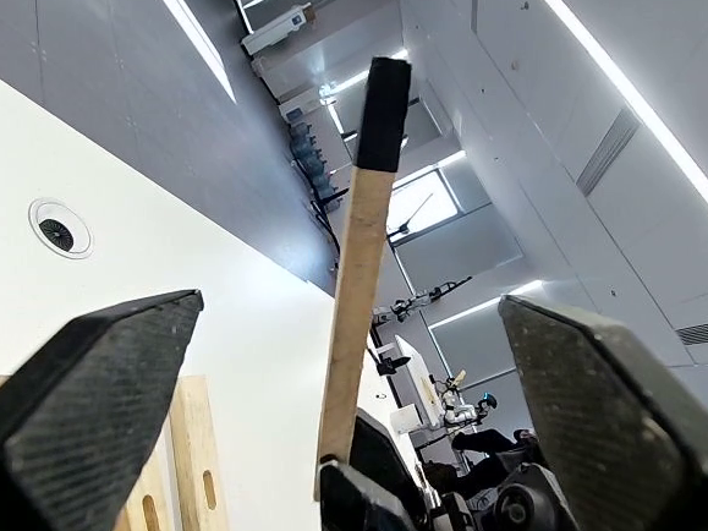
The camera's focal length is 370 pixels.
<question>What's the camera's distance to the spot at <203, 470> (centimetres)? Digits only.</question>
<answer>32.8</answer>
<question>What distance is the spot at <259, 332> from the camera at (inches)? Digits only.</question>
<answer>24.0</answer>
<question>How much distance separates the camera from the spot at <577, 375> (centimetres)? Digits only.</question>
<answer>6.4</answer>
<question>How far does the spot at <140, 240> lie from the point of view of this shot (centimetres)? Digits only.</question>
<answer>42.5</answer>
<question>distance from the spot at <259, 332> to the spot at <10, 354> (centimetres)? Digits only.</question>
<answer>37.5</answer>
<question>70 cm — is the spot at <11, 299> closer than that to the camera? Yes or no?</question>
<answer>Yes.</answer>
